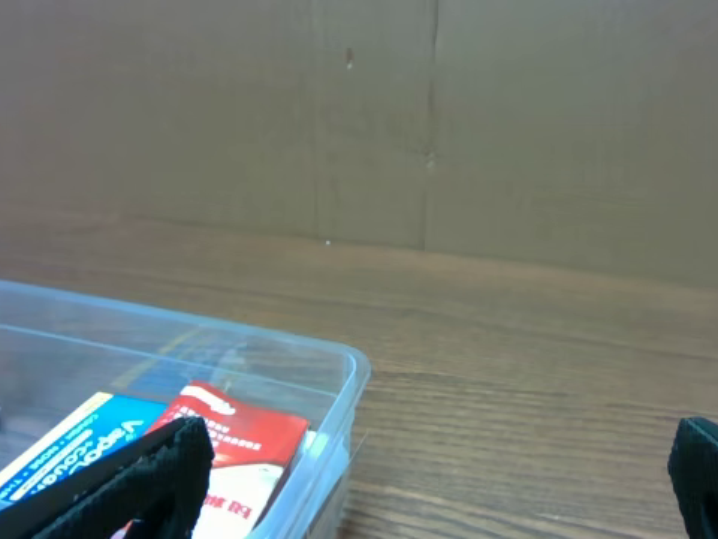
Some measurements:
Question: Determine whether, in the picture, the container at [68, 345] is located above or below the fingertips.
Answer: above

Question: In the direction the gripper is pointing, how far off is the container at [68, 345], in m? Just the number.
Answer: 0.197

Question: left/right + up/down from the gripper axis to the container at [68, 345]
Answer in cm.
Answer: 24.6 left / 11.0 down

